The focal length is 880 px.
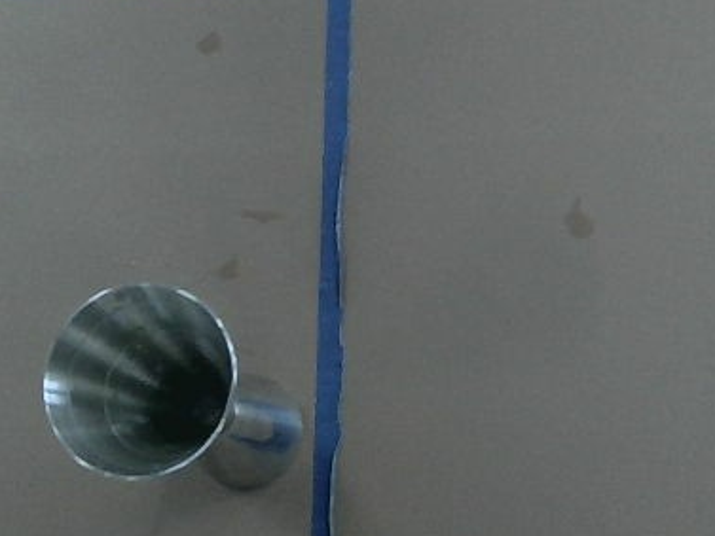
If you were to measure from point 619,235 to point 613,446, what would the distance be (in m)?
0.08

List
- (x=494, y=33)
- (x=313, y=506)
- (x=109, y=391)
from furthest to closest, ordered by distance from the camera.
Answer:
(x=494, y=33) > (x=313, y=506) > (x=109, y=391)

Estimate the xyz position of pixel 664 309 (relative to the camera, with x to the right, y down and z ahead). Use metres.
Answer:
(0.107, 0.015, 0.316)

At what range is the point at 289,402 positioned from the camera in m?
0.31

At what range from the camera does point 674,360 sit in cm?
31.0

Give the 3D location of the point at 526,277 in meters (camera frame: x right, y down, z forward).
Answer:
(0.061, 0.004, 0.323)

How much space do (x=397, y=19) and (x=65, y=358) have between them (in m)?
0.21

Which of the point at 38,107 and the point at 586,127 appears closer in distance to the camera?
the point at 586,127

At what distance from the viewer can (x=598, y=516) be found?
0.975ft

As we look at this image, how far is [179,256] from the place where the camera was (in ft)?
1.11

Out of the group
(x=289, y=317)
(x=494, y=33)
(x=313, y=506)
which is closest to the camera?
(x=313, y=506)

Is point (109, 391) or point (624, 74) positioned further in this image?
point (624, 74)

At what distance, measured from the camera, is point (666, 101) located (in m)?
0.34

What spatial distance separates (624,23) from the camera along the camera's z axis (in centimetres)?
34.9

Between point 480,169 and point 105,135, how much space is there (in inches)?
5.94

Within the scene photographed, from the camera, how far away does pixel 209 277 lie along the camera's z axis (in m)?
0.34

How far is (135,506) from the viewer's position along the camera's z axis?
0.31 metres

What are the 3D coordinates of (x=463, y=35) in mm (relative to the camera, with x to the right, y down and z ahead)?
(41, -91, 354)

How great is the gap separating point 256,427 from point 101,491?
71 millimetres

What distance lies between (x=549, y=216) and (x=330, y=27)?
11.7cm

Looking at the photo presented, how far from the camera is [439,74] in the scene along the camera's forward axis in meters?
0.35

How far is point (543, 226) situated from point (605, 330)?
0.04 meters

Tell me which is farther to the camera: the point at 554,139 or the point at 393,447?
the point at 554,139
